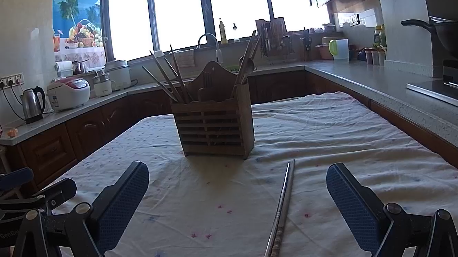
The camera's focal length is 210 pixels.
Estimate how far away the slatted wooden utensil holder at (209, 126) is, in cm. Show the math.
Actual size ≈ 15.7 cm
Opposite edges: (173, 116), (250, 108)
Size in the image = √((250 − 173)² + (116 − 108)²) = 77 px
Distance = focal length × actual size ÷ size in the image = 210 × 15.7 ÷ 77 = 42.8 cm
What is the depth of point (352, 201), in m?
0.070
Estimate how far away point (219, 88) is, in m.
0.436
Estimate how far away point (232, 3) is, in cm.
210.8
